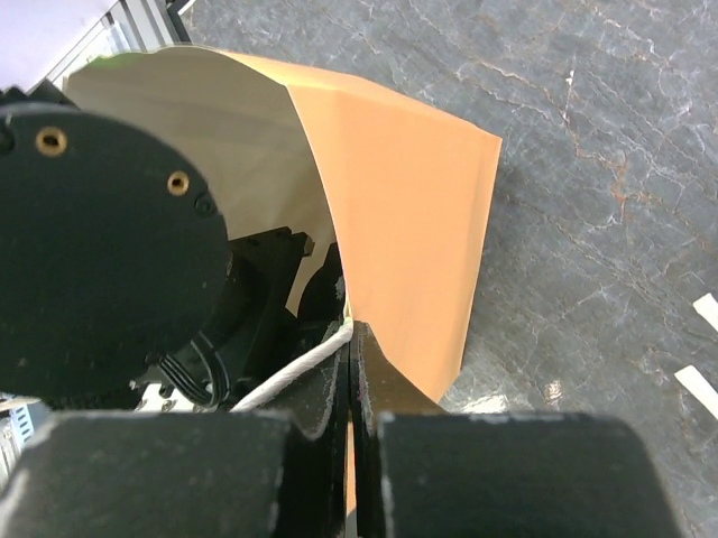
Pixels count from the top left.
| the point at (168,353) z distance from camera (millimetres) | 100 |
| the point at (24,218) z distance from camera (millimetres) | 77 |
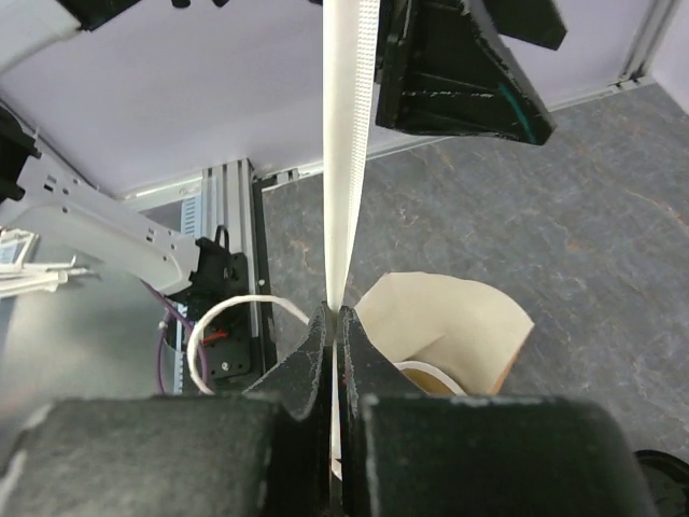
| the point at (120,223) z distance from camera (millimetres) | 434 |
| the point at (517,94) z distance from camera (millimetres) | 193 |
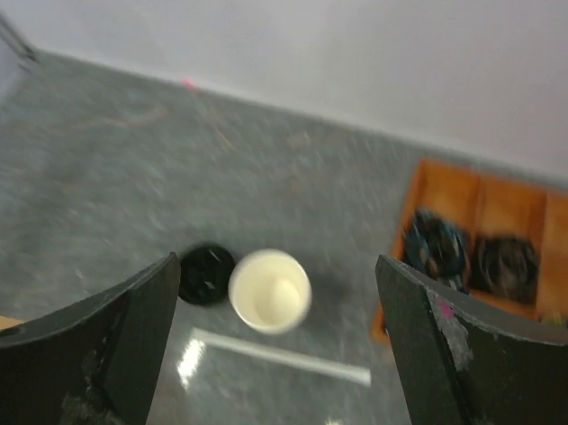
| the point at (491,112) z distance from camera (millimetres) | 489 |
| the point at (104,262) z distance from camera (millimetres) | 538 |
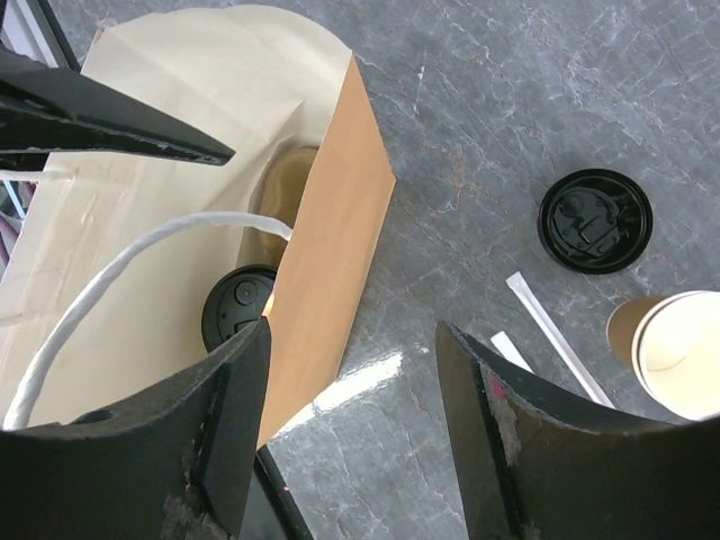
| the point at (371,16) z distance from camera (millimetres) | 427 |
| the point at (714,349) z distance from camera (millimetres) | 291 |
